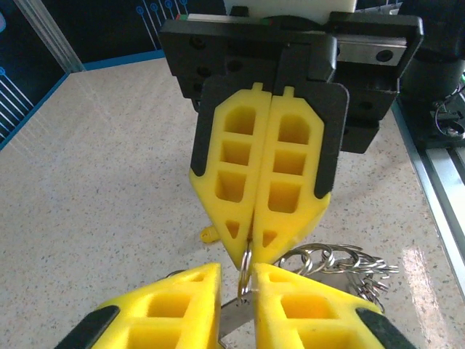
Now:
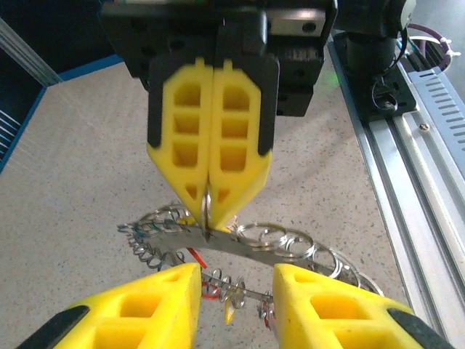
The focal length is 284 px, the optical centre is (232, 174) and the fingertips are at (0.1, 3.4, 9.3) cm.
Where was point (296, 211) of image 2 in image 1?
[338, 236]
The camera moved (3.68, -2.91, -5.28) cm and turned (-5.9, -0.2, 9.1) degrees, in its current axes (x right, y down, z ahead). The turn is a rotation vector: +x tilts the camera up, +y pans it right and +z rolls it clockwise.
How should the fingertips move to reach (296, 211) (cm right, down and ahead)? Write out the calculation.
In image 1: (338, 236)
Lens distortion: small
Without the rotation = (338, 236) rotated by (5.9, 0.2, -9.1) degrees = (344, 189)
Disparity in x = 344 - 296 = 48 px
Pixels from centre = 344 - 232 = 112 px
Depth = (focal length * move right - pixels from centre * move ahead) / disparity = (284 * 3.68 - 112 * (-5.28)) / 48 = (1045.12 - (-591.36)) / 48 = 1636.48 / 48 = 34.1 cm
Right of the camera = (x - centre x) * depth / focal length = (296 - 232) * 34.1 / 284 = 7.7 cm
Down from the camera = (y - centre y) * depth / focal length = (211 - 174) * 34.1 / 284 = 4.4 cm
Offset = (right, down, depth) - fingertips = (7.7, 4.4, 34.1) - (0.1, 3.4, 9.3) = (7.6, 1.0, 24.8) cm
Between the fingers? no
